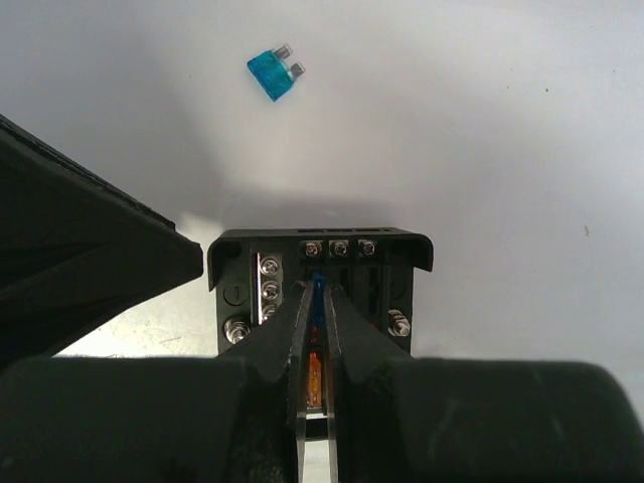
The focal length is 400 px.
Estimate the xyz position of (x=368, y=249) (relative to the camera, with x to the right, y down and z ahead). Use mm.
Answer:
(18, 2, 164)

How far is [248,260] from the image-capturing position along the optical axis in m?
0.158

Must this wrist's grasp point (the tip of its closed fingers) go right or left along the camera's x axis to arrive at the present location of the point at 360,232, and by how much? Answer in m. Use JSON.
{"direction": "right", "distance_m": 0.020}

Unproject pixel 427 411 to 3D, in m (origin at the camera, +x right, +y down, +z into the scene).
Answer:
(0.008, 0.014, 0.032)

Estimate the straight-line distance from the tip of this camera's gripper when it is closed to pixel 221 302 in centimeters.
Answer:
3.7

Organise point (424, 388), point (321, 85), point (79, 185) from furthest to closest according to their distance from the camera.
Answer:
point (321, 85)
point (79, 185)
point (424, 388)

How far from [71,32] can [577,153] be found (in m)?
0.236

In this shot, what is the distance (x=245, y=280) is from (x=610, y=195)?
19.1 cm

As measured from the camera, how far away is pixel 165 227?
129 mm

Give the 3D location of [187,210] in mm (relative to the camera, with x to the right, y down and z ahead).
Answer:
(-60, -15, 173)

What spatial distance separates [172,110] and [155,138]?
1.4cm

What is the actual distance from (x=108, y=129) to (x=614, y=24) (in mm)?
241

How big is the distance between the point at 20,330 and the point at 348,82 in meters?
0.151

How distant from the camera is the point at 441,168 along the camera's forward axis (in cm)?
18.8

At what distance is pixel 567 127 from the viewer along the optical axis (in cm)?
19.5

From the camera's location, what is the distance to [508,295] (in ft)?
0.665

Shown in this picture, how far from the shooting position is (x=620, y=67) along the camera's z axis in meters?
0.195

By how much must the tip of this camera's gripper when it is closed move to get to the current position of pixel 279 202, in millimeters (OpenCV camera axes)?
(-15, -37, 30)

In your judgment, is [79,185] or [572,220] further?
[572,220]

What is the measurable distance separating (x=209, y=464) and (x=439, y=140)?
17.7cm

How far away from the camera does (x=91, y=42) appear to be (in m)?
0.159

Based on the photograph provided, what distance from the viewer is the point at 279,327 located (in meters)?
0.097

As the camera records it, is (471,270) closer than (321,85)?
No

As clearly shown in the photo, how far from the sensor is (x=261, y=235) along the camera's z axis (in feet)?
0.509

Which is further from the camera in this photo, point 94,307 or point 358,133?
point 358,133

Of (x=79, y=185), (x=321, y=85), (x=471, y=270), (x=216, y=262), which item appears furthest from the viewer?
(x=471, y=270)

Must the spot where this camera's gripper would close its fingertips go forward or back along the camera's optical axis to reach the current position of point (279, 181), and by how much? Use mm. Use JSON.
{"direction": "forward", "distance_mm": 29}
